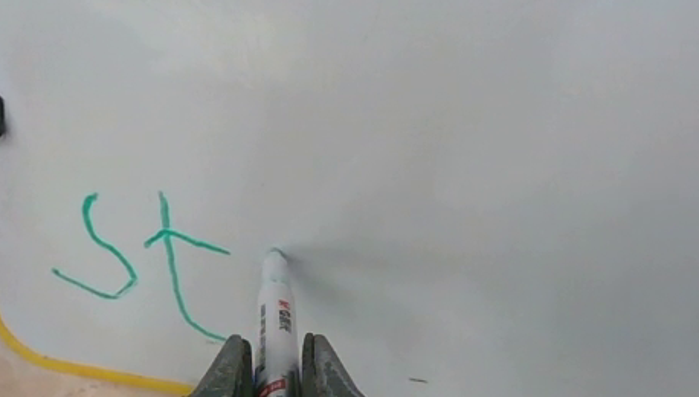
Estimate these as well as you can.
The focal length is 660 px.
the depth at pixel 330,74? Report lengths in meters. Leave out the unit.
0.182
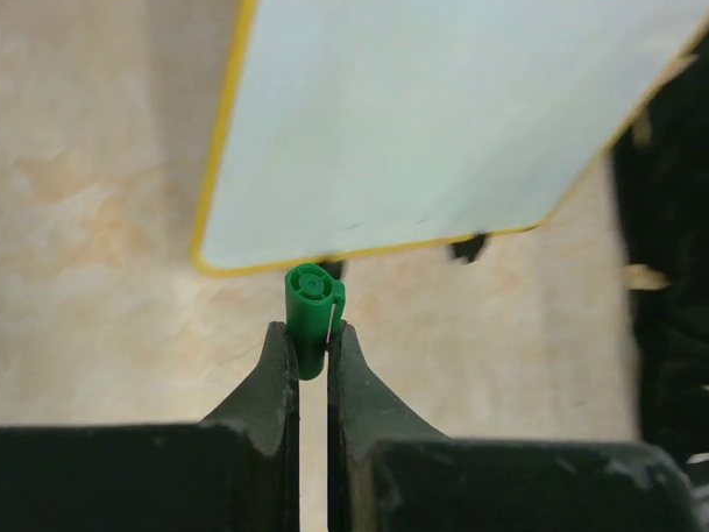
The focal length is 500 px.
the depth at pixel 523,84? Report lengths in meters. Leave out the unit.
0.310
